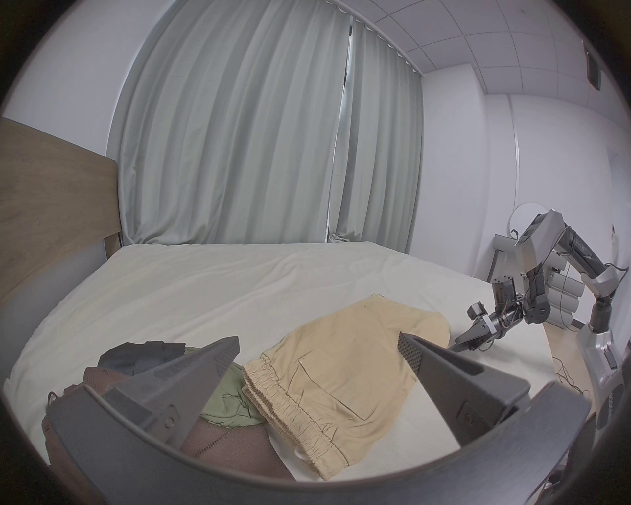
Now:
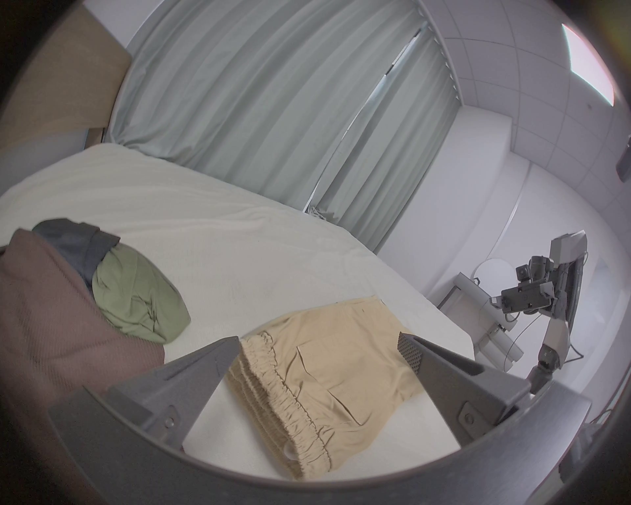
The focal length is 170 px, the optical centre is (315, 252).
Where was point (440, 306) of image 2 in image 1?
[490, 274]
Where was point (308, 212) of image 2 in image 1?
[330, 241]
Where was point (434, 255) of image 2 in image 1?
[464, 230]
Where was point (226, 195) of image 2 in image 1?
[254, 257]
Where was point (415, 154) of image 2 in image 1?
[403, 143]
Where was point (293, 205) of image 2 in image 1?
[315, 239]
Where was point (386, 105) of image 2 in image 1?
[357, 112]
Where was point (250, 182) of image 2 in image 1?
[268, 235]
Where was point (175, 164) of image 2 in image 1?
[196, 245]
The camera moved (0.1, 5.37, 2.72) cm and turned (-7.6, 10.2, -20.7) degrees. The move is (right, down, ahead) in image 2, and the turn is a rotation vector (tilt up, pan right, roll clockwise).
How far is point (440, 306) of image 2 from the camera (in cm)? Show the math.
In image 1: (490, 274)
Lens distortion: too large to triangulate
Depth by eye ~ 199.1 cm
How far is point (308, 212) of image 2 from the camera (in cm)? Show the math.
In image 1: (330, 241)
Lens distortion: small
Without the rotation = (330, 241) rotated by (7.6, -10.2, 20.7) degrees = (307, 219)
Shift in y = 219 - 212 = 7 px, too small to triangulate
Depth by eye ~ 142.7 cm
